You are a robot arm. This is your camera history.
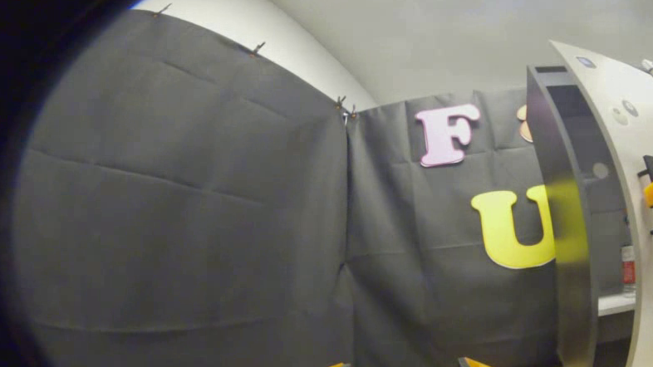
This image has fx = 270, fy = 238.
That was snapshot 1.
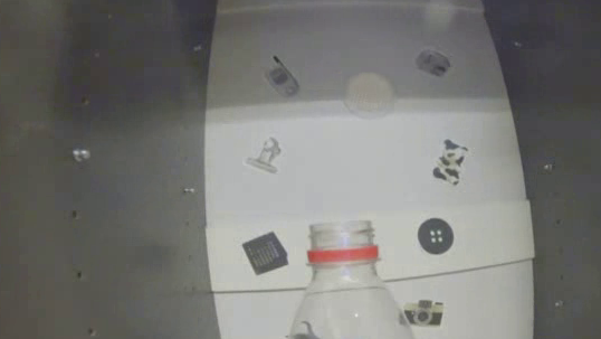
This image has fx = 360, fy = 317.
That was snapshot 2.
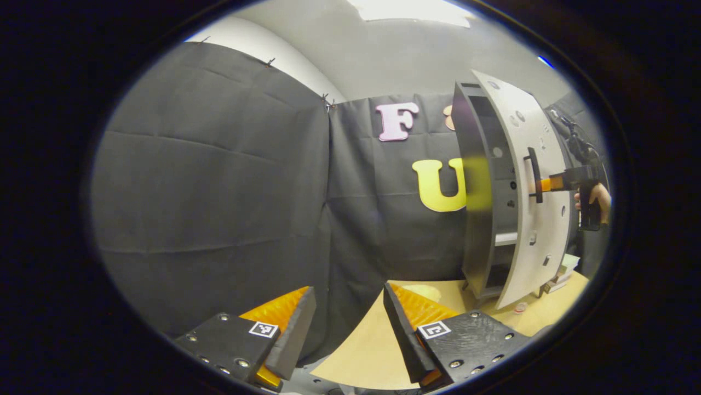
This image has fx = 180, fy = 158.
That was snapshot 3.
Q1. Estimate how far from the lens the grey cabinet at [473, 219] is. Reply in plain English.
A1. In camera coordinates, the grey cabinet at [473, 219] has a depth of 57.7 cm.

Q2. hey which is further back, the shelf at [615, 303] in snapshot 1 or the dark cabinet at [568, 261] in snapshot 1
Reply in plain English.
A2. As for the shelf at [615, 303] in snapshot 1 and the dark cabinet at [568, 261] in snapshot 1, the farther away is the dark cabinet.

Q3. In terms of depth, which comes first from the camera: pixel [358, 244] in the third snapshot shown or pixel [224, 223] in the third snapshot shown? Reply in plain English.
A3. In the comparison between pixel [358, 244] in the third snapshot shown and pixel [224, 223] in the third snapshot shown, the closer to the camera is pixel [224, 223] in the third snapshot shown.

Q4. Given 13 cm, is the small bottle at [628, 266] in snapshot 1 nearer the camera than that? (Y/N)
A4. N

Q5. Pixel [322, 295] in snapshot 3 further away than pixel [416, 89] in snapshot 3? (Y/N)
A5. N

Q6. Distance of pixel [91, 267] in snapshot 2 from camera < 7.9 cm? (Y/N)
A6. N

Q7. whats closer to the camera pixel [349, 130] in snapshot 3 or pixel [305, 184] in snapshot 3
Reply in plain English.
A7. Between pixel [349, 130] in snapshot 3 and pixel [305, 184] in snapshot 3, the lens is nearest to pixel [305, 184] in snapshot 3.

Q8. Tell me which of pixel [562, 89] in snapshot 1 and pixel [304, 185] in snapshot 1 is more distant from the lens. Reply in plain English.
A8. As for pixel [562, 89] in snapshot 1 and pixel [304, 185] in snapshot 1, the farther away is pixel [304, 185] in snapshot 1.

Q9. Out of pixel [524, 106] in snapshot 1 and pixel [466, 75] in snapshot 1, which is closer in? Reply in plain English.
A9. Looking at pixel [524, 106] in snapshot 1 and pixel [466, 75] in snapshot 1, what sits nearer the lens is pixel [524, 106] in snapshot 1.

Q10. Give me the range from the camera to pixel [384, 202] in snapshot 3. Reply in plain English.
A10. The photo places pixel [384, 202] in snapshot 3 at a depth of 99.2 cm.

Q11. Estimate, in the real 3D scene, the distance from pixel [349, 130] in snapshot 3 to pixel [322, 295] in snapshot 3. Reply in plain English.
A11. The estimated distance from pixel [322, 295] in snapshot 3 to pixel [349, 130] in snapshot 3 is 121.2 cm.

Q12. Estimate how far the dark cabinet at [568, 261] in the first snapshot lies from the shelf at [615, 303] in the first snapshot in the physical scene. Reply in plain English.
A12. As the crow flies, the shelf at [615, 303] in the first snapshot to the dark cabinet at [568, 261] in the first snapshot is 18.6 cm.

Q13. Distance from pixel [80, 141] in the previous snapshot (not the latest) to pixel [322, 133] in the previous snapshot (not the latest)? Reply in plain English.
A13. The actual distance between pixel [322, 133] in the previous snapshot (not the latest) and pixel [80, 141] in the previous snapshot (not the latest) is close to 26.8 cm.

